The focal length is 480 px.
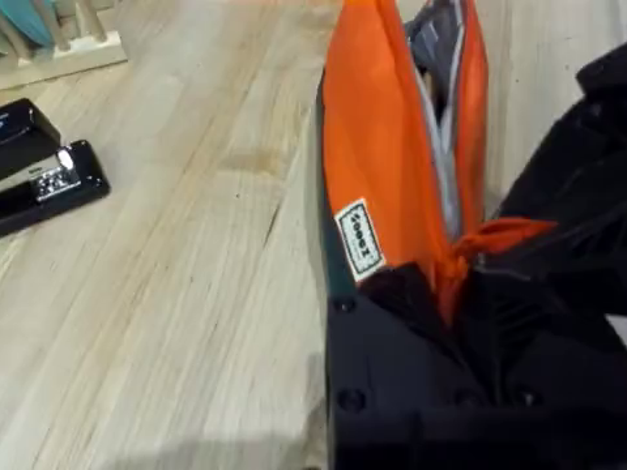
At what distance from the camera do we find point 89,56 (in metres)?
0.343

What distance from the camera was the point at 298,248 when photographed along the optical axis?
281mm

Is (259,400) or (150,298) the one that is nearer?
(259,400)

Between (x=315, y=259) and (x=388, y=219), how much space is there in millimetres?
88

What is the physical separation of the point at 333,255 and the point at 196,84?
191 mm

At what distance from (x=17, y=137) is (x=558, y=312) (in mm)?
256

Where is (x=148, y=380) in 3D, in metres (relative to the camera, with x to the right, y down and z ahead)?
(-0.084, 0.074, 0.242)

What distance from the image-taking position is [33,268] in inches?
10.73

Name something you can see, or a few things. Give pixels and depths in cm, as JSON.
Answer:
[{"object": "wooden rack", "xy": [22, 46], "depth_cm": 31.9}, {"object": "orange bag", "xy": [387, 145], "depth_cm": 20.0}]

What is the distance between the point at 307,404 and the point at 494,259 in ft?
0.398

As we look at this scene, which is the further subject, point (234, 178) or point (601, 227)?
point (234, 178)

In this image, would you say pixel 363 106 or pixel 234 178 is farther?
pixel 234 178

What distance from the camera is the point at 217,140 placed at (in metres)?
0.321

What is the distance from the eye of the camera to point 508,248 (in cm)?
15.5

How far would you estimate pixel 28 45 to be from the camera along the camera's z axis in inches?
12.76

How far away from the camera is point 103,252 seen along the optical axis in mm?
278

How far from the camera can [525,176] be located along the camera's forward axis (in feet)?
0.503

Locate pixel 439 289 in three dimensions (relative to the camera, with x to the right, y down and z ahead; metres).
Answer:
(0.047, 0.020, 0.176)
